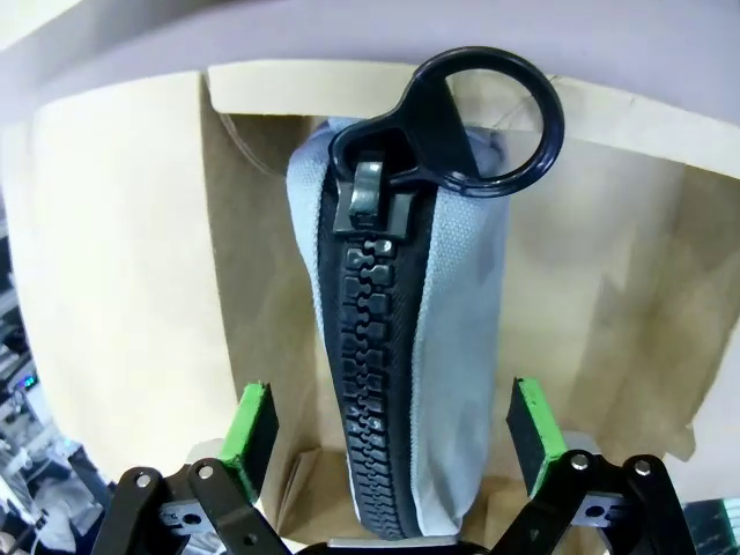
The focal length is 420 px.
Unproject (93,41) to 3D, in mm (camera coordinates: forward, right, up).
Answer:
(198, -179, 158)

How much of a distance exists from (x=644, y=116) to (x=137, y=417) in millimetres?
251

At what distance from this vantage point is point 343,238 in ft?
0.389

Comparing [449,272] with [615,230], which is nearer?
[449,272]

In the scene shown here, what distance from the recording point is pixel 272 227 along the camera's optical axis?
17.1cm

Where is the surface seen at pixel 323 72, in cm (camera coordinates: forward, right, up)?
(10.3, -1.3, 5.7)

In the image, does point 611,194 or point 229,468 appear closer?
point 229,468

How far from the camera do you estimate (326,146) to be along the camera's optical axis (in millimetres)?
119

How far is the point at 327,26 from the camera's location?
0.171 metres

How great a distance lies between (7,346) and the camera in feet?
4.840

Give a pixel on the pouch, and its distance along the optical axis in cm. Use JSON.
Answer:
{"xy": [463, 347], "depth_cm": 14.1}

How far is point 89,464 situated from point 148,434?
1693mm

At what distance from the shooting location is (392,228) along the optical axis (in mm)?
113

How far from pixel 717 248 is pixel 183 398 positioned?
232 millimetres

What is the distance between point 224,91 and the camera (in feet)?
0.367

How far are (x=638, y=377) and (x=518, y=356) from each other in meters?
0.069

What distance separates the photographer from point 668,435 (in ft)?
0.461
